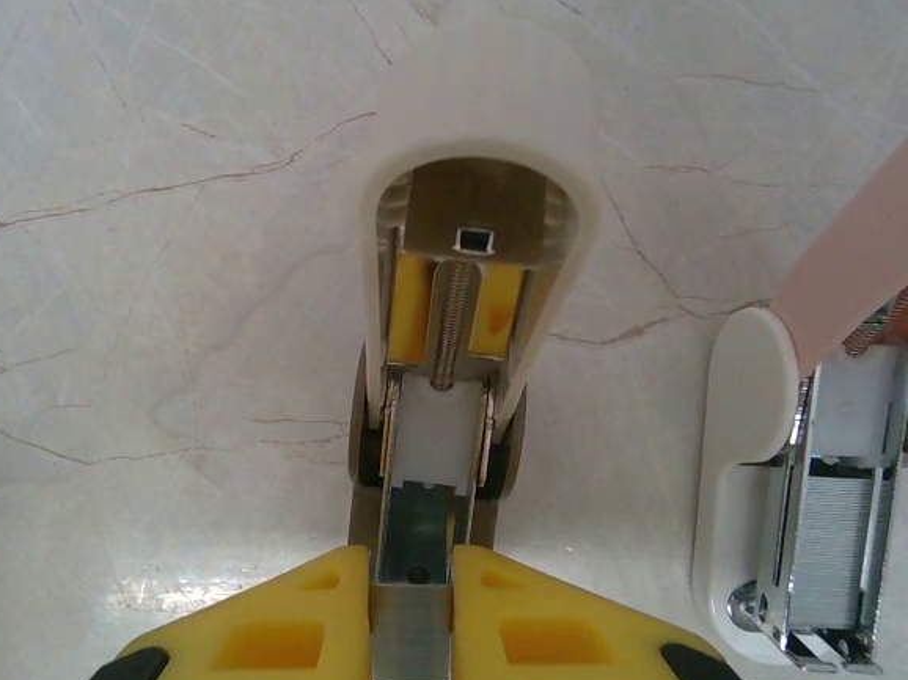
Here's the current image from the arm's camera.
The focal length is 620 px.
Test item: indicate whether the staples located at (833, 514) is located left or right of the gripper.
Right
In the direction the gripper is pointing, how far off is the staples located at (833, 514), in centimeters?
1.0 cm
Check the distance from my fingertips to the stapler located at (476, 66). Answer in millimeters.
73 mm
